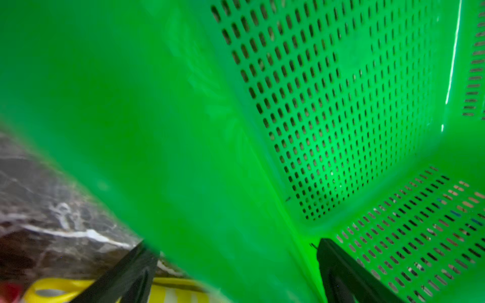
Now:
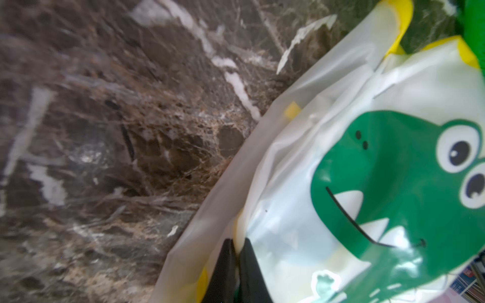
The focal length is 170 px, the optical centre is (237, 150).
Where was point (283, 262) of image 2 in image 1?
out of view
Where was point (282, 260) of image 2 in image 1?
out of view
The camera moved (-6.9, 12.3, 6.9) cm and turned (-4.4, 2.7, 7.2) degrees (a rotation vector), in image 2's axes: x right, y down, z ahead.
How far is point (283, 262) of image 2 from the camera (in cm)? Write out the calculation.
Same point in image 1: out of view, so can't triangulate
Depth by eye ≈ 11.3 cm
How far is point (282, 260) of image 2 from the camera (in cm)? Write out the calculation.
Same point in image 1: out of view, so can't triangulate
Depth by eye ≈ 11.3 cm
